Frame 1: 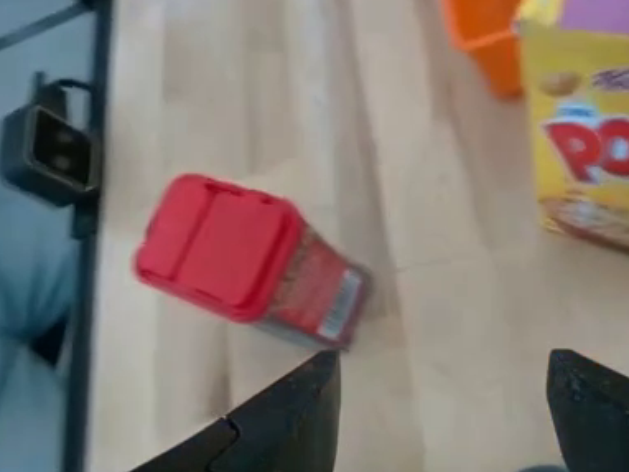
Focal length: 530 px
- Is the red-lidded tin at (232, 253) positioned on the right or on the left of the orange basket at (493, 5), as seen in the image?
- left
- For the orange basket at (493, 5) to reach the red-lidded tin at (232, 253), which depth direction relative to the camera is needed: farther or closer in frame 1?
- closer
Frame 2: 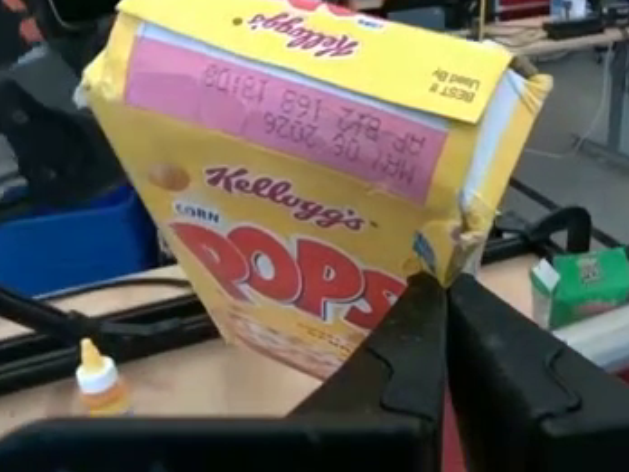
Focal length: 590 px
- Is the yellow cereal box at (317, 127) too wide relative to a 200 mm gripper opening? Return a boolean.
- false
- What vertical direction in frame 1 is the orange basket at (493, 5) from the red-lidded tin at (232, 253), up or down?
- up
